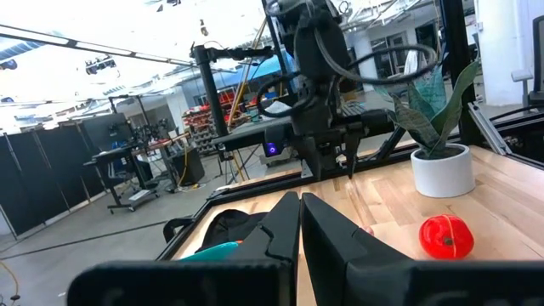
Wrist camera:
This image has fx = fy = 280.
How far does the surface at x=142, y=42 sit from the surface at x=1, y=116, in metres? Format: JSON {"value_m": 2.380}
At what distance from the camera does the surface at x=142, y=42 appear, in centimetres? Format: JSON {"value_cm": 446.2}
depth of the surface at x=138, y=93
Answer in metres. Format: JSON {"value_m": 5.041}
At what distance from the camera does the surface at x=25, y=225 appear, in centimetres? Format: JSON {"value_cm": 389.4}
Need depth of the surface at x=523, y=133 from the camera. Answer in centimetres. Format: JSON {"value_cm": 73.5}
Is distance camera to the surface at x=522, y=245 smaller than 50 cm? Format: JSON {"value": true}
